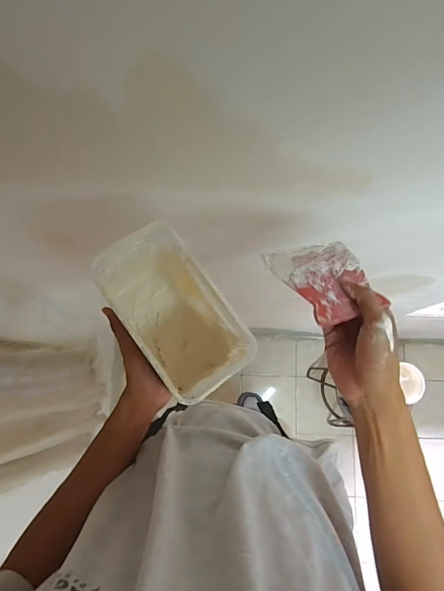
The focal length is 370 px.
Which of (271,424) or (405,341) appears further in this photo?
(405,341)

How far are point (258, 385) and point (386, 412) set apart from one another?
1794 mm

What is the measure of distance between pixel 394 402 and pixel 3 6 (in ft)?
2.939

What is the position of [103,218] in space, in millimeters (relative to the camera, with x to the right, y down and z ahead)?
(-346, -224, 1068)

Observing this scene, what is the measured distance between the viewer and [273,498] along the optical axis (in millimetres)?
372

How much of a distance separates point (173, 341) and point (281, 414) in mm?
1626

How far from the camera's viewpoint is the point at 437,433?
2003mm

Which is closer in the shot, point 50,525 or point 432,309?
point 50,525

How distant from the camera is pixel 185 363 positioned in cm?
51.7

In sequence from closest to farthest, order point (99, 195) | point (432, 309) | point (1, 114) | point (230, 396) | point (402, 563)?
point (402, 563) → point (1, 114) → point (99, 195) → point (432, 309) → point (230, 396)

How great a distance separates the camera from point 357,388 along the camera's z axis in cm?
37.1

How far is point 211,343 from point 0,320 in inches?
29.01

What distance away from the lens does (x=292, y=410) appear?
1.978 metres

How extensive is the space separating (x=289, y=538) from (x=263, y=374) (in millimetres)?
1808

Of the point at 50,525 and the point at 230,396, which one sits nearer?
the point at 50,525

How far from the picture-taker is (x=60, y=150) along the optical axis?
34.71 inches

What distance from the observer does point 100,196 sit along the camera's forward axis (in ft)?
3.355

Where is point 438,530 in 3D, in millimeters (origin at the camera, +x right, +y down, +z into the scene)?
(205, 223, 346)

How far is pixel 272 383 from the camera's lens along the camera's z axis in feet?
6.726

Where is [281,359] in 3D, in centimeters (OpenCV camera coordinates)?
(33.3, 36.1, 205.6)

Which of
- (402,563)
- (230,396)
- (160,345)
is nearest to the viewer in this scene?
(402,563)

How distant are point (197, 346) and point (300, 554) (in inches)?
11.29

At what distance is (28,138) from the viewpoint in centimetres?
80.2
